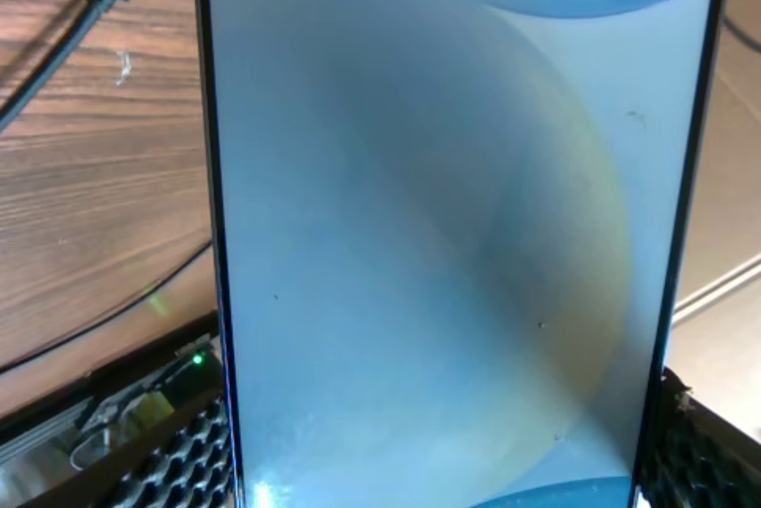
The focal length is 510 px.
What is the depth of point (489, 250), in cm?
8.2
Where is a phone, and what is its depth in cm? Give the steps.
Location: (458, 92)
Opposite edges: (214, 234), (683, 234)
Span in pixels = 683 - 214 = 469 px
Real span ≈ 7.4 cm
Distance from the camera = focal length · real span / span in pixels = 510 · 7.4 / 469 = 8.0 cm
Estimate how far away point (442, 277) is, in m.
0.08
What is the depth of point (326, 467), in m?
0.09
